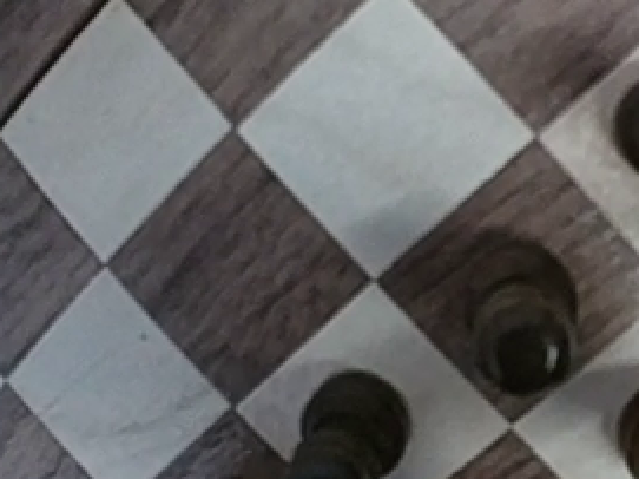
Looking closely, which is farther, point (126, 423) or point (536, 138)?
point (126, 423)

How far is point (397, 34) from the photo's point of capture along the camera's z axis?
0.11m

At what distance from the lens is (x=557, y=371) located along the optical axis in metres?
0.08

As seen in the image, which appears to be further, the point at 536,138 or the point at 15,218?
the point at 15,218

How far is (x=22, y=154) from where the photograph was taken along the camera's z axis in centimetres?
12.4

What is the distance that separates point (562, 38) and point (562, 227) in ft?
0.09

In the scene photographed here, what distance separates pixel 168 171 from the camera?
118mm

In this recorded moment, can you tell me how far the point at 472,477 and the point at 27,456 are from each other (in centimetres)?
7.8

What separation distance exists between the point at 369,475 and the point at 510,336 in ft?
0.09

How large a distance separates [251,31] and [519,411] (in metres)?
0.07

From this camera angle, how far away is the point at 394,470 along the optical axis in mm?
118

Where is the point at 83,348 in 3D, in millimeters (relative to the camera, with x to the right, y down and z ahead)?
(-39, 17, 126)

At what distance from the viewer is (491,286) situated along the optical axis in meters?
0.10

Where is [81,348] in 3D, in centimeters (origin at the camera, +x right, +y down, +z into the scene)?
(-3.9, 1.7, 12.7)

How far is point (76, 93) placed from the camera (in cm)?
12.0

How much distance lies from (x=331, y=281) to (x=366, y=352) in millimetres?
12

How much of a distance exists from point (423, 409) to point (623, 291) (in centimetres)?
3.4

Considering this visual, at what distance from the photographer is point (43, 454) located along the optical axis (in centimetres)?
13.2

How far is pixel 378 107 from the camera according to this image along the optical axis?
10.9 centimetres

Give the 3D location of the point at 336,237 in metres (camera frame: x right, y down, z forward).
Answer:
(0.002, 0.000, 0.113)
